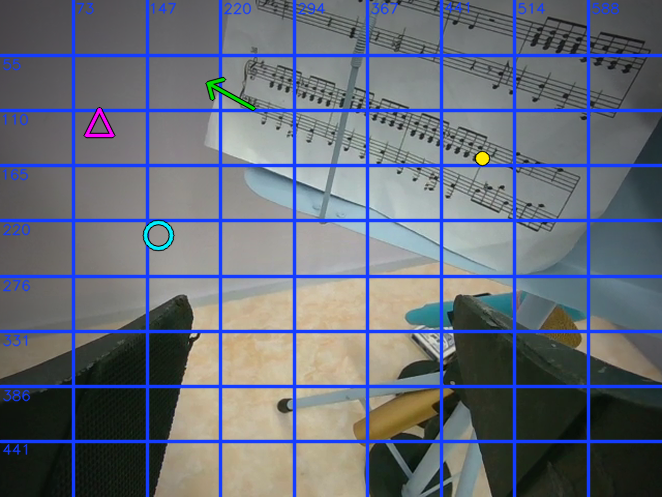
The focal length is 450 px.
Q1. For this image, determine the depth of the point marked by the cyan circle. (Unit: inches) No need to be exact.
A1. Around 26 inches.

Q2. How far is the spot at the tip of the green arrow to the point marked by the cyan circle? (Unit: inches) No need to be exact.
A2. My estimate is 9 inches.

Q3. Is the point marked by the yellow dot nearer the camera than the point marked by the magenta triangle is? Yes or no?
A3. yes

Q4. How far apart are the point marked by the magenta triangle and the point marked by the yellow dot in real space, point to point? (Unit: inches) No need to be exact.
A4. Approximately 19 inches.

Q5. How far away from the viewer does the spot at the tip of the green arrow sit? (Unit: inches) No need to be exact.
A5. Roughly 21 inches from the viewpoint.

